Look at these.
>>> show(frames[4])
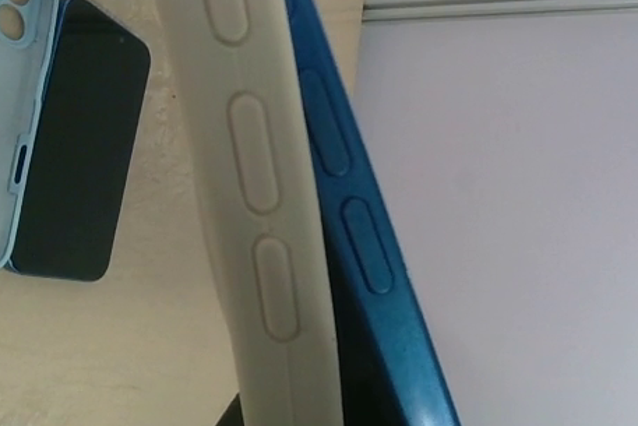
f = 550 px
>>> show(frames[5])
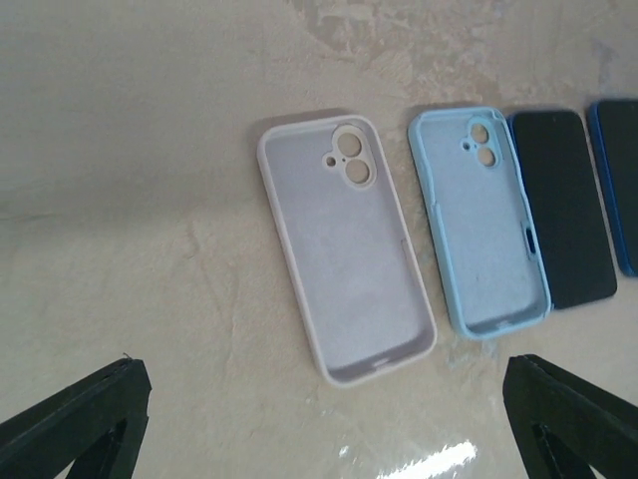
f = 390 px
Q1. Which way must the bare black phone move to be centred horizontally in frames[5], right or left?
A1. left

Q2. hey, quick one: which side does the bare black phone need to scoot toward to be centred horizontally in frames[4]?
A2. right

